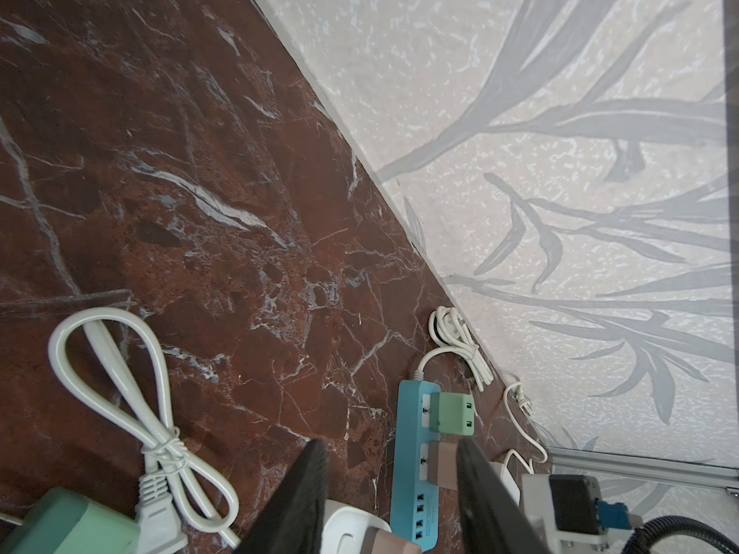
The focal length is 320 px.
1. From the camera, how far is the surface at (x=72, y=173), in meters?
0.211 meters
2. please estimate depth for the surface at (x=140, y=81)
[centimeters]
24.6 centimeters
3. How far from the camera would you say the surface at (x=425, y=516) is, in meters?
0.349 meters
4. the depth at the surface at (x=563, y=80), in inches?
12.2 inches
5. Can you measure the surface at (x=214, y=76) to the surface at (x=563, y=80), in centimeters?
33.1 centimeters
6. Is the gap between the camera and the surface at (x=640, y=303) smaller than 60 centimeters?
Yes
